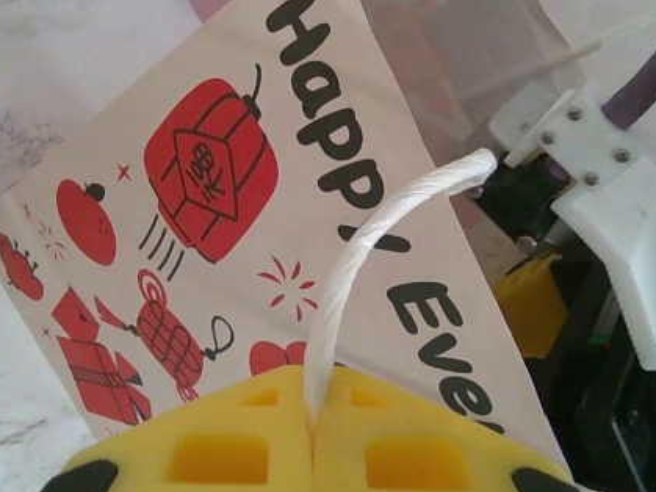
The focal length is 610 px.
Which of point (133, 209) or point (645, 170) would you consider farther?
point (133, 209)

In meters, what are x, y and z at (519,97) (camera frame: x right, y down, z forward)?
(0.054, -0.042, 0.172)

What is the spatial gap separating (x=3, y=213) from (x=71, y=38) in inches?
5.88

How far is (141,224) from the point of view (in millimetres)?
218

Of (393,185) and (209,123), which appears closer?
(393,185)

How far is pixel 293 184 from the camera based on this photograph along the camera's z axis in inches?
6.60

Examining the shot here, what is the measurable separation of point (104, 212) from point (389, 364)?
4.91 inches

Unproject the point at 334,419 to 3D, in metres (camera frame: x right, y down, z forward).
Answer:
(0.001, 0.021, 0.076)

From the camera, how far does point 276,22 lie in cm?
15.0

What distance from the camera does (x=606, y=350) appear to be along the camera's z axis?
0.547 ft

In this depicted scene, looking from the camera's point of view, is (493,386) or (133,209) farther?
(133,209)

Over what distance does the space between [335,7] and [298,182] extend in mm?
48

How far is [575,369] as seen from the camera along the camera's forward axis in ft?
0.551

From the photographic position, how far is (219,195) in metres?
0.187

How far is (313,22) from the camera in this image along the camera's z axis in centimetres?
14.4

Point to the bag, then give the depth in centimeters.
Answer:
(204, 196), 19.1 centimeters

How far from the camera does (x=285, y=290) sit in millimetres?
186
